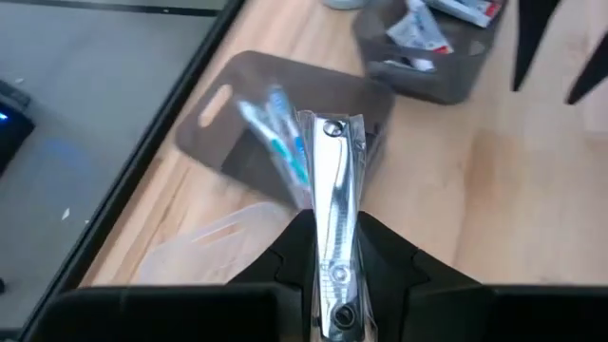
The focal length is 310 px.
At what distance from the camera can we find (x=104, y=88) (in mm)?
1984

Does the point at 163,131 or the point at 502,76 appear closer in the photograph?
the point at 502,76

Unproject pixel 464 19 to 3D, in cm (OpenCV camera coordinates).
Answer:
(19.9, -19.6, 38.6)

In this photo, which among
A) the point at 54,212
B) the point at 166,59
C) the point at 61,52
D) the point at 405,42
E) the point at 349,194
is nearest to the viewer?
the point at 349,194

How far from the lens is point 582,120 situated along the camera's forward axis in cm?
30.1

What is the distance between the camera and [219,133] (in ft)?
1.199

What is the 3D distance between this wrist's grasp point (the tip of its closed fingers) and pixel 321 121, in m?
0.039

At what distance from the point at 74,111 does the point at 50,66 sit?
0.638 m

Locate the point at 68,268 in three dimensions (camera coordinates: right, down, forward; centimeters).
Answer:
(-27.6, 11.0, 35.4)

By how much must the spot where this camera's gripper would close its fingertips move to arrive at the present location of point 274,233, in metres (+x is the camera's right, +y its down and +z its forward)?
(-0.045, 0.044, 0.218)

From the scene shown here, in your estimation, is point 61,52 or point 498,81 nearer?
point 498,81

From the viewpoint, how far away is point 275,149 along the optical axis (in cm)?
32.6

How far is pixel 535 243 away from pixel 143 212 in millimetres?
420

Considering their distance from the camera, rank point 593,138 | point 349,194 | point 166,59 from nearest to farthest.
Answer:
1. point 349,194
2. point 593,138
3. point 166,59

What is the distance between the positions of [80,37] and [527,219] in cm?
304.8

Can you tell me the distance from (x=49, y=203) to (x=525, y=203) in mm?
2078

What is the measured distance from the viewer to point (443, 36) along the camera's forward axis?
0.374 m

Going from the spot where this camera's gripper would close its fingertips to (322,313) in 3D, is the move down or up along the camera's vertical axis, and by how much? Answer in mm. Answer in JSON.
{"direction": "down", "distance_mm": 19}

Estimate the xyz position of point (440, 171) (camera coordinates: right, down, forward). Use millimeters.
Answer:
(137, -3, 314)

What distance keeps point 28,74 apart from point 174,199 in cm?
276.6

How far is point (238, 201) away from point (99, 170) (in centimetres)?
167.5

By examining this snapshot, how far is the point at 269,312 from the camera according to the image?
0.036m

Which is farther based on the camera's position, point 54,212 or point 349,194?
point 54,212

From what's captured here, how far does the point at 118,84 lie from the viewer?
1.980 m

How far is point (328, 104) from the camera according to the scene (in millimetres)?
355

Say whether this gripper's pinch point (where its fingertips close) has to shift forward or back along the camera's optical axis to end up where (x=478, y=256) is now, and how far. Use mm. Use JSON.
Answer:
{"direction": "forward", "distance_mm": 162}

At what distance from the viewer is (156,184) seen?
0.397 metres
